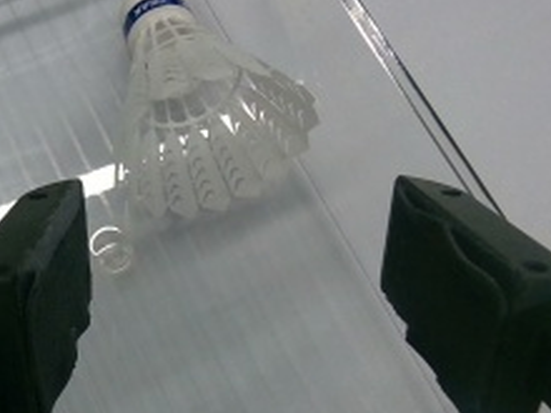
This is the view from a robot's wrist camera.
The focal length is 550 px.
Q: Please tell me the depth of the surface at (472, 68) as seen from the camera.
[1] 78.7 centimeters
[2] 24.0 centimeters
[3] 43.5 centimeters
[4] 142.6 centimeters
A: 2
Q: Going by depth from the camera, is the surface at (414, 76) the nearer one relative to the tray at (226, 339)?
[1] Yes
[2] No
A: 2
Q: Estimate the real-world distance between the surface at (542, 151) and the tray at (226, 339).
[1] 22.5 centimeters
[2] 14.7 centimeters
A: 2
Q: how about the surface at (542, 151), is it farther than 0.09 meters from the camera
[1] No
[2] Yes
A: 2
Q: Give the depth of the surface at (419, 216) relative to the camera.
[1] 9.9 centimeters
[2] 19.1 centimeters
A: 1
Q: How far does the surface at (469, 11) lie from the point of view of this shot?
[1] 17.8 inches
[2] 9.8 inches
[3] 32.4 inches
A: 2
